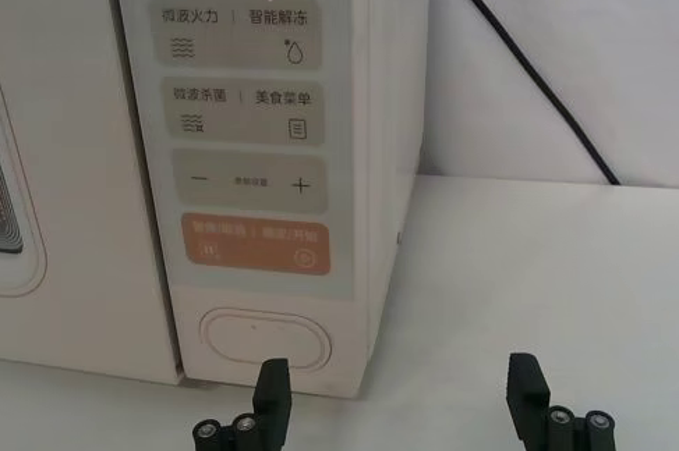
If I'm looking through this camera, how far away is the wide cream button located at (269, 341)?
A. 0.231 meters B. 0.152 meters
A

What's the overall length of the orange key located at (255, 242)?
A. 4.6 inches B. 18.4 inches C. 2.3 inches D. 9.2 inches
C

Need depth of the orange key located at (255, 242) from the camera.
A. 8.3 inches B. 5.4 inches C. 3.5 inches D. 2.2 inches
A

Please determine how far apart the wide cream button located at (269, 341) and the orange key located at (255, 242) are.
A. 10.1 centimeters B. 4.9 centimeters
B

